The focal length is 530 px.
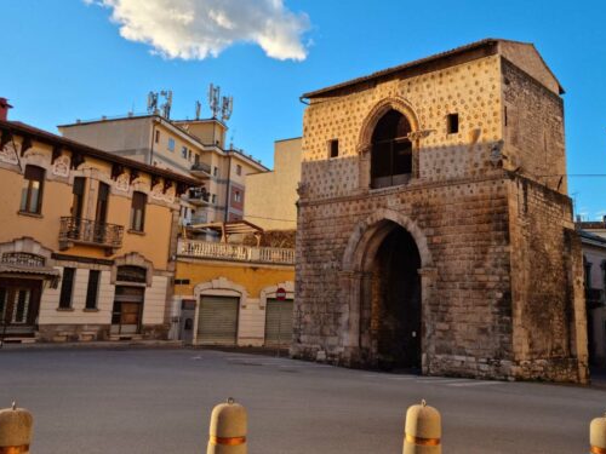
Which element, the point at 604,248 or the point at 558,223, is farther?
the point at 604,248

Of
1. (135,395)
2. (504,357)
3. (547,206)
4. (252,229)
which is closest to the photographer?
(135,395)

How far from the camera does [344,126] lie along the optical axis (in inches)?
800

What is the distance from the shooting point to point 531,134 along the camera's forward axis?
58.3 feet

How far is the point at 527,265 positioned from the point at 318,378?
7.56m

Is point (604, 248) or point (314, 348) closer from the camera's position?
point (314, 348)

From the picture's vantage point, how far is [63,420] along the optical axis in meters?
6.76

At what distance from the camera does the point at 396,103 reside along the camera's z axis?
1891 cm

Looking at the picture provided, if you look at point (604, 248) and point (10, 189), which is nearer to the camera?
point (10, 189)

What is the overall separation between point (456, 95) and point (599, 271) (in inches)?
786

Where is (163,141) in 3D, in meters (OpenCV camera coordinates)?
(-11.15, -6.85, 42.36)

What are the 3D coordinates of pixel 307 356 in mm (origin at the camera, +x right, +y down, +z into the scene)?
(153, 4728, 19423)

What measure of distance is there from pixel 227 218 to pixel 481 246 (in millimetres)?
37959

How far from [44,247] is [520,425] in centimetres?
1737

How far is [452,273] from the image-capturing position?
651 inches

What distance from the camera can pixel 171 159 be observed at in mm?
43864

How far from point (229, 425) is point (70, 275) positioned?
18292mm

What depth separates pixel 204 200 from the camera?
159 ft

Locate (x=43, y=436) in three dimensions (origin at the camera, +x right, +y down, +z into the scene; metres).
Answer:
(-2.90, 2.34, 5.93)

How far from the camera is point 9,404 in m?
7.67

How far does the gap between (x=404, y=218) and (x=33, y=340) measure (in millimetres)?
13766

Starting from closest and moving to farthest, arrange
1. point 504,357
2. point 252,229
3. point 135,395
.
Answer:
point 135,395
point 504,357
point 252,229

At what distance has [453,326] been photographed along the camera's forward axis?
53.4ft
